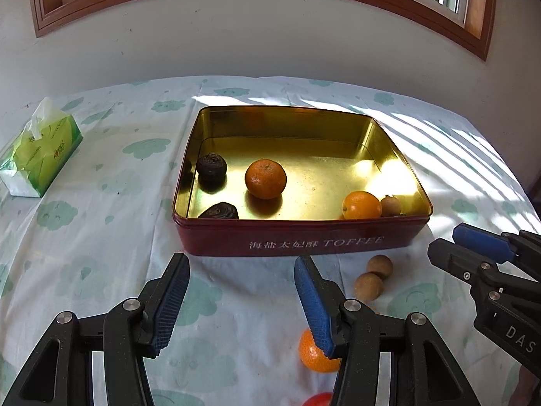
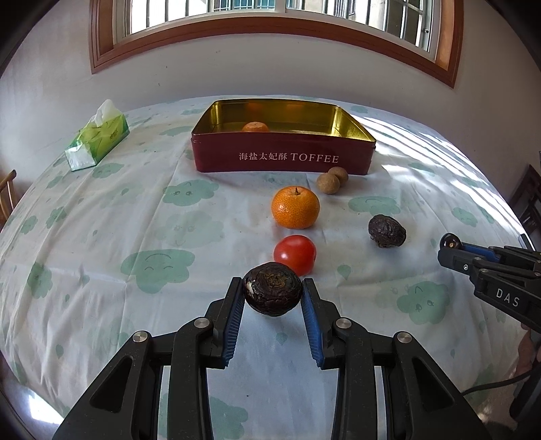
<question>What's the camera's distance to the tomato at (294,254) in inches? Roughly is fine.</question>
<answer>6 in.</answer>
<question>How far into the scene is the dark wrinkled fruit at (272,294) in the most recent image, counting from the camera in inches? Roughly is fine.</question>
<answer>4 in.</answer>
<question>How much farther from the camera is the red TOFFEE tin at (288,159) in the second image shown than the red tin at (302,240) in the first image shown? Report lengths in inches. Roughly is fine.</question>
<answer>2 in.</answer>
